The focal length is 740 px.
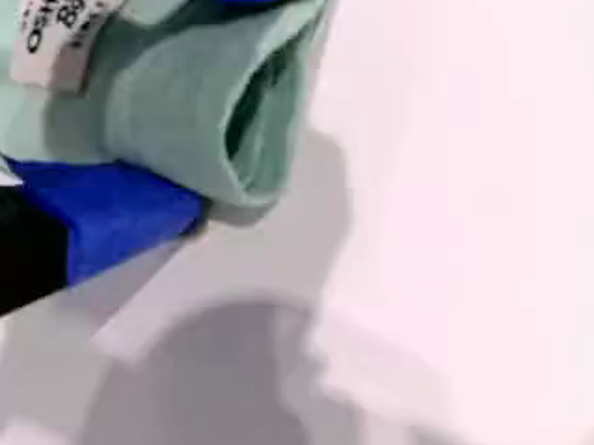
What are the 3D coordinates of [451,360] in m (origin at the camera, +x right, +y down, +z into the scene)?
(0.015, 0.014, 0.073)

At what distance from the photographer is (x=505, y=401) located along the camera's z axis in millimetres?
70

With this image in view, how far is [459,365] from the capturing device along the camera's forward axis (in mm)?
73

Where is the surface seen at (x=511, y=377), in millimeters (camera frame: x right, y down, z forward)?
(20, 15, 70)

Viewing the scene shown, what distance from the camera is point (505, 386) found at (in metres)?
0.070

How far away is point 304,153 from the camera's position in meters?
0.084

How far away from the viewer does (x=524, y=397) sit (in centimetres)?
6.9

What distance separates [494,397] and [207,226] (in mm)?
39

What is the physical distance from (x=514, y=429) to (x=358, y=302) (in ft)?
0.065

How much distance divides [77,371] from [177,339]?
2.0cm

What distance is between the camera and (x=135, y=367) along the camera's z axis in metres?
0.095

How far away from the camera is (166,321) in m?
0.092

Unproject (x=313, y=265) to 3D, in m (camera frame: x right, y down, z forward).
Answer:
(0.002, 0.005, 0.080)

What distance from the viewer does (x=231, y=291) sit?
0.283ft

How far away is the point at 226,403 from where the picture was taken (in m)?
0.086
